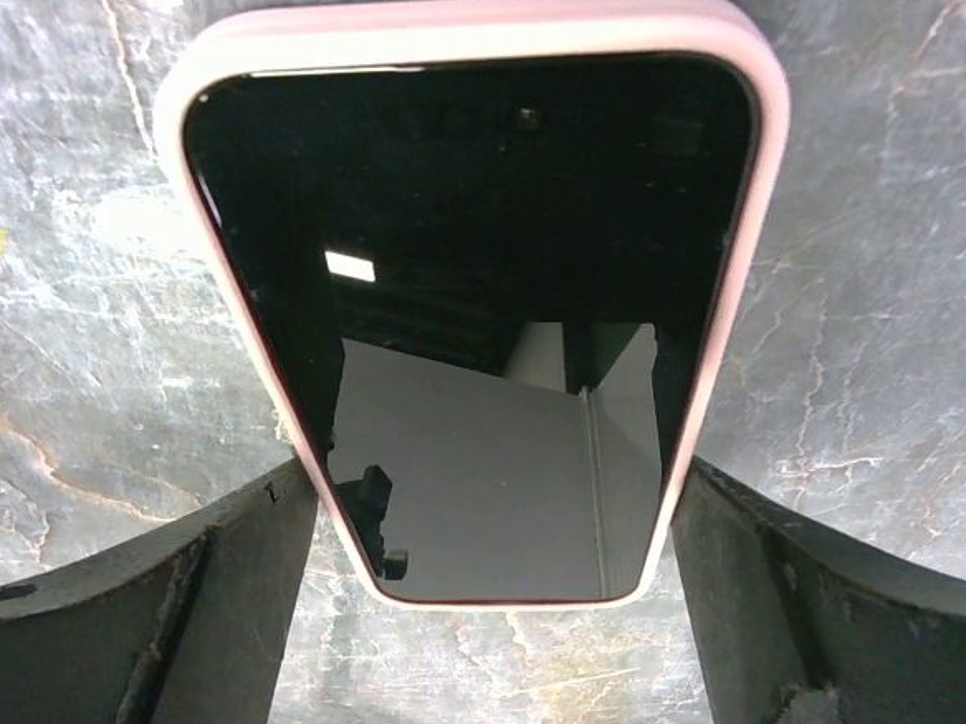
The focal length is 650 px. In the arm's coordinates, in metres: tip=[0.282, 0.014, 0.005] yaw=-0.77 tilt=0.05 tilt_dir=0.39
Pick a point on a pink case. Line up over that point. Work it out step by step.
Pink case: pixel (473, 28)
Where the gripper would land: (488, 471)
Gap right in the image ≈ 0.000 m
Gap up in the image ≈ 0.099 m
Image right, in the arm's axes = (cos(yaw), sin(yaw)) = (cos(-0.77), sin(-0.77)) = (0.718, -0.696)
Image up, in the arm's axes = (-sin(yaw), cos(yaw)) = (0.696, 0.718)
Move = gap right × image right + gap up × image up = 0.000 × (0.718, -0.696) + 0.099 × (0.696, 0.718) = (0.069, 0.071) m
New position = tip + move = (0.282, 0.014) + (0.069, 0.071) = (0.351, 0.085) m
Distance to move = √(0.069² + 0.071²) = 0.099 m
Already lined up (within 0.02 m)? 0.099 ≥ 0.02, so no
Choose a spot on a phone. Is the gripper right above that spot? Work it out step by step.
Phone: pixel (480, 210)
Where the gripper would land: (488, 471)
Gap right in the image ≈ 0.000 m
Gap up in the image ≈ 0.076 m
Image right, in the arm's axes = (cos(yaw), sin(yaw)) = (cos(-0.77), sin(-0.77)) = (0.718, -0.696)
Image up, in the arm's axes = (-sin(yaw), cos(yaw)) = (0.696, 0.718)
Move = gap right × image right + gap up × image up = 0.000 × (0.718, -0.696) + 0.076 × (0.696, 0.718) = (0.053, 0.055) m
New position = tip + move = (0.282, 0.014) + (0.053, 0.055) = (0.335, 0.069) m
Distance to move = √(0.053² + 0.055²) = 0.076 m
Lined up (within 0.02 m)? 0.076 ≥ 0.02, so no
